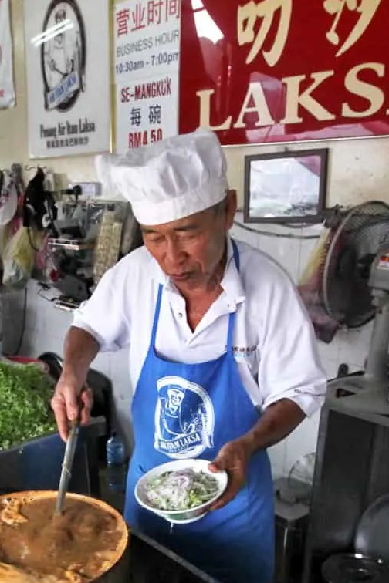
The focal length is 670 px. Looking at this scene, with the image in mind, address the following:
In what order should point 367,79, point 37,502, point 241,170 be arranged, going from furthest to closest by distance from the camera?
point 241,170 > point 367,79 > point 37,502

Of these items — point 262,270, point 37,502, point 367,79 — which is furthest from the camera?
point 367,79

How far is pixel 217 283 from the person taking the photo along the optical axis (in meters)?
2.02

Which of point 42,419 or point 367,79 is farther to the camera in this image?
point 367,79

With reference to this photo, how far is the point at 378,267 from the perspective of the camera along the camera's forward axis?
2943 mm

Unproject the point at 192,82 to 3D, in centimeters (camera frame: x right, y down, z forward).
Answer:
(-3, -109, 406)

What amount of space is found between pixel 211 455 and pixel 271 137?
212cm

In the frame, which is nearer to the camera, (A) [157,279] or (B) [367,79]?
(A) [157,279]

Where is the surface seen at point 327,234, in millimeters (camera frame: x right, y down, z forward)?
(562, -214, 3048)

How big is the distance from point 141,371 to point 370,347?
1491 millimetres

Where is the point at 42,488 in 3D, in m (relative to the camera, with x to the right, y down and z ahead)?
(-0.53, 0.68, 2.20)

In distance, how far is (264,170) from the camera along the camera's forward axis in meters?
3.74

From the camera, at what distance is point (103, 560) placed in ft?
4.30

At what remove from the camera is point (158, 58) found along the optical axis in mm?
4277

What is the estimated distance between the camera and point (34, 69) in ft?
17.4

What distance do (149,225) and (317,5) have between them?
2.01 metres

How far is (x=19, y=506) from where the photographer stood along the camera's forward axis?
1.56m

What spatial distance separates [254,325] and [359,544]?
203 centimetres

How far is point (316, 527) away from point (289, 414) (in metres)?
1.68

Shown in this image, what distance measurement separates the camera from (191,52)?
4.05 m

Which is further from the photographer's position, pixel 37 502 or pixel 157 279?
pixel 157 279

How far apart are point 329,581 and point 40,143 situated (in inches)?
150

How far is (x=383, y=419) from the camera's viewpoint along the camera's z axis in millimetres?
2784
